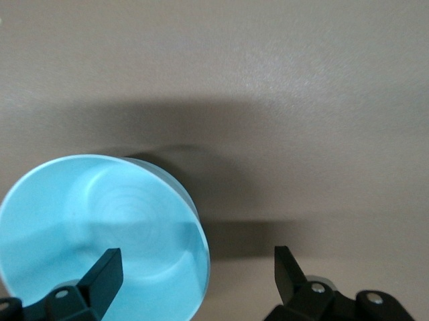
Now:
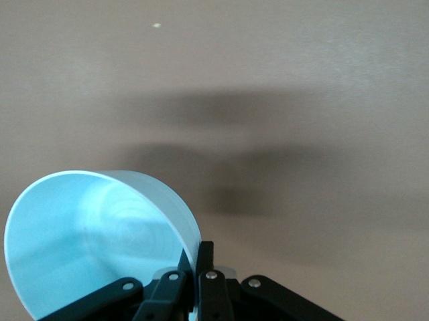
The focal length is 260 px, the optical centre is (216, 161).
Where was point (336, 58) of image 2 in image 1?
[245, 71]
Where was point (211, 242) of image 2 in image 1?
on the gripper
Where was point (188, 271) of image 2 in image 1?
on the gripper
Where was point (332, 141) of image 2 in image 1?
[249, 176]
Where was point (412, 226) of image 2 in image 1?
[350, 273]
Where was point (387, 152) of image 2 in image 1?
[315, 186]
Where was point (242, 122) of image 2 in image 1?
[133, 155]
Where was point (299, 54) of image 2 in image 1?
[199, 65]
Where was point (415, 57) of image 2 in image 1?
[335, 71]
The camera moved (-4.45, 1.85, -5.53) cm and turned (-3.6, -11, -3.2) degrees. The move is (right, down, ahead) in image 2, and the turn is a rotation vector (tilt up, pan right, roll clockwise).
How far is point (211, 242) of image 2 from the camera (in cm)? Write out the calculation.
Match in image 1: it moves with the camera, so can't triangulate
Depth by eye ≈ 15.6 cm
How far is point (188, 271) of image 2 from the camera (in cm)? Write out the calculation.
Match in image 1: it moves with the camera, so can't triangulate
Depth by eye ≈ 12.7 cm
